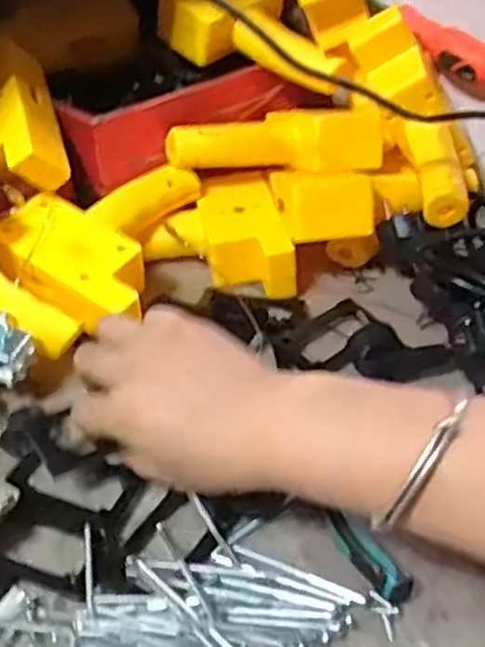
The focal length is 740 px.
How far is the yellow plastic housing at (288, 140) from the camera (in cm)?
57.6
